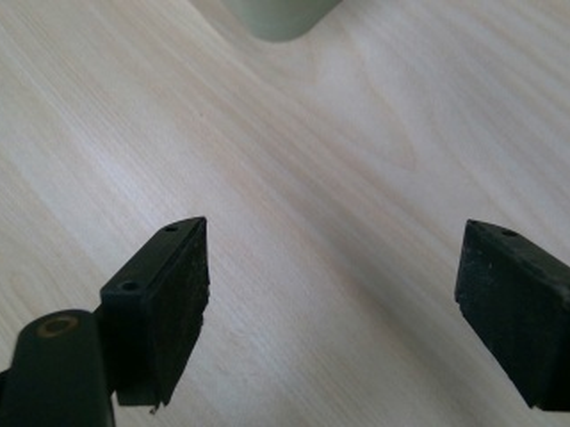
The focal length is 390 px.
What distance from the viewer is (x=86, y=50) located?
0.595ft

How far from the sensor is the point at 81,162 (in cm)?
18.0

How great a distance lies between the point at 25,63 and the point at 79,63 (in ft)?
0.09

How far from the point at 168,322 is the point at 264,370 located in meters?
0.10

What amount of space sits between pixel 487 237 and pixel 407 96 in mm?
88

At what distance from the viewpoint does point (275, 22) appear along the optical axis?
156mm

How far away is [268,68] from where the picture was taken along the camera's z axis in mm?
166

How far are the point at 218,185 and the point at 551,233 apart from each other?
135 millimetres

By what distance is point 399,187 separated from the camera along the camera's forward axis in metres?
0.16

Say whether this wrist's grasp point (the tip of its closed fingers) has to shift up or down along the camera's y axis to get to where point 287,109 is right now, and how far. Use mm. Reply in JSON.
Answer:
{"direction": "up", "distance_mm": 51}

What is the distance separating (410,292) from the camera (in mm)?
154

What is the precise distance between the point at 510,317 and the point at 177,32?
0.555 ft

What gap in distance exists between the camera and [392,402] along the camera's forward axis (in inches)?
6.05

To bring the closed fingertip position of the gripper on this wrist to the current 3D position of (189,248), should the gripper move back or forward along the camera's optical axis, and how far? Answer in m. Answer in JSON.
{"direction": "back", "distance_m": 0.025}

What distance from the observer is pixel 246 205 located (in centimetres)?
16.6

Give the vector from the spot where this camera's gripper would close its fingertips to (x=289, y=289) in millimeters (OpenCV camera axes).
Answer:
(-10, 25, 50)

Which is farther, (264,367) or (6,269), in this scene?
(6,269)

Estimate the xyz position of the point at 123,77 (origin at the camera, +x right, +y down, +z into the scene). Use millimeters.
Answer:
(-73, -62, 178)

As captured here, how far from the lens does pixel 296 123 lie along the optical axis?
16.4cm

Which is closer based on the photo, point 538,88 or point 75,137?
point 538,88

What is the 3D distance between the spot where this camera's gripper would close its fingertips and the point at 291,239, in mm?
51

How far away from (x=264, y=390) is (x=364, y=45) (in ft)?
0.49

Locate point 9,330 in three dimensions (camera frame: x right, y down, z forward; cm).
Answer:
(-12.9, 5.5, 18.4)

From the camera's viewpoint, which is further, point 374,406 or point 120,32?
point 120,32

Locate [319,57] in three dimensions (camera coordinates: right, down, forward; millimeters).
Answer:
(15, -66, 163)
